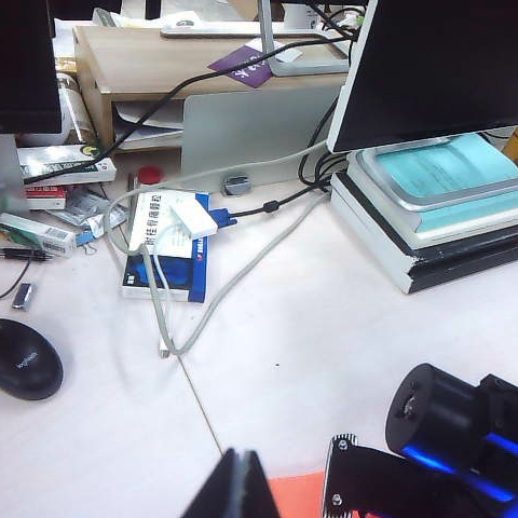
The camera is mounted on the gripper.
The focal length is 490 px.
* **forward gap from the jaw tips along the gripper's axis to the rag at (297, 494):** 8.9 inches
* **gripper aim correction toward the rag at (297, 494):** 0.6 inches to the right, 12.9 inches down
